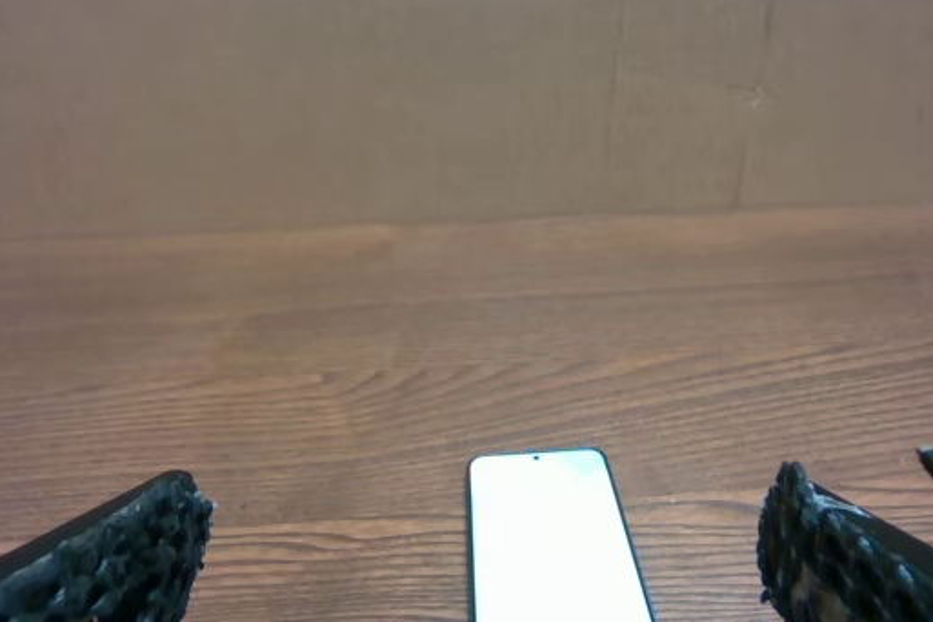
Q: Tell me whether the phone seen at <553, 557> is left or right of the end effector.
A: right
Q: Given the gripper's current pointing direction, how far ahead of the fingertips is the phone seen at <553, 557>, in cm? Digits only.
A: 11.9
